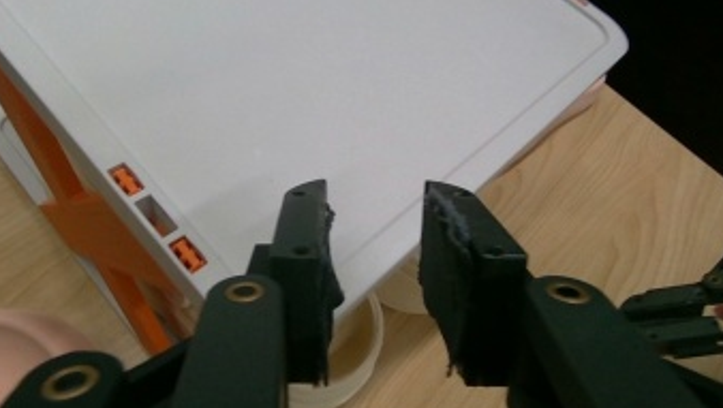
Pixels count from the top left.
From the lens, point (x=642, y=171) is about 18.8 in away.
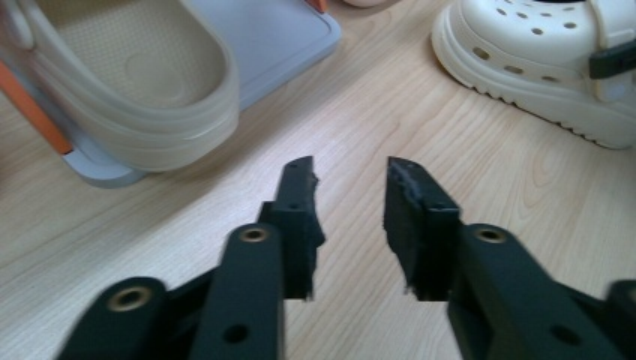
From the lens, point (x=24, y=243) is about 6.7 in away.
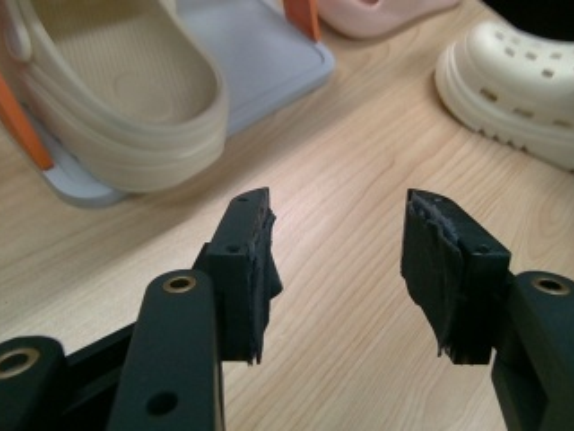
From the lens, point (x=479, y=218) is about 12.1 in away.
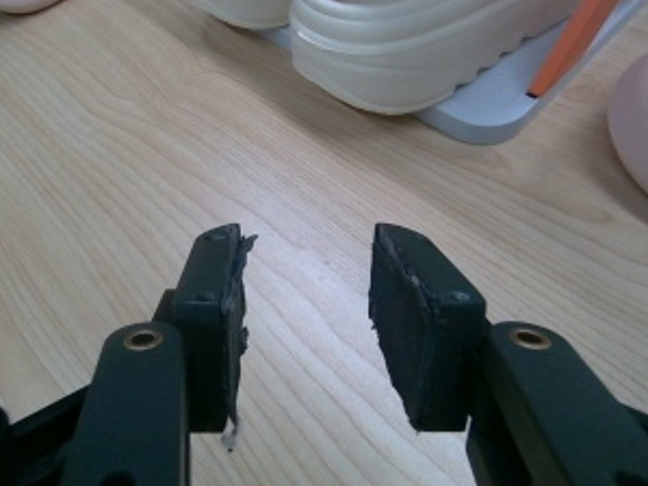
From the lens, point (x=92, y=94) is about 11.1 in away.
